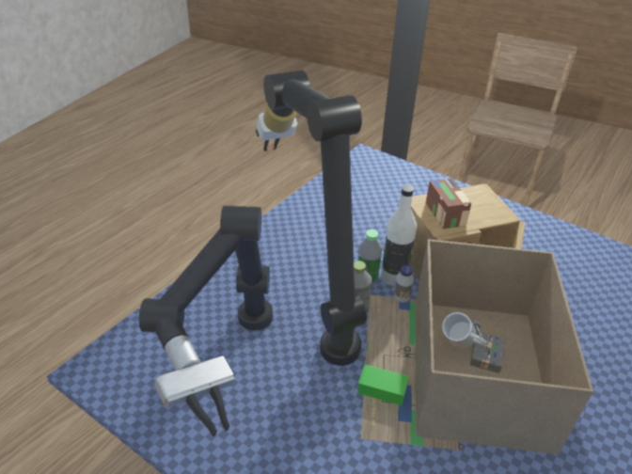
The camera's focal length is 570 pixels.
Pick the nearer of the block at (383, 385) and the point at (358, 233).
Answer:
the block at (383, 385)
depth of the mug at (459, 329)
Round it. Say it as you would aloud.
Answer:
five feet
How far does the point at (362, 334) lie from the point of view of this shot? Round it. Say it as you would aloud.
Answer:
five feet
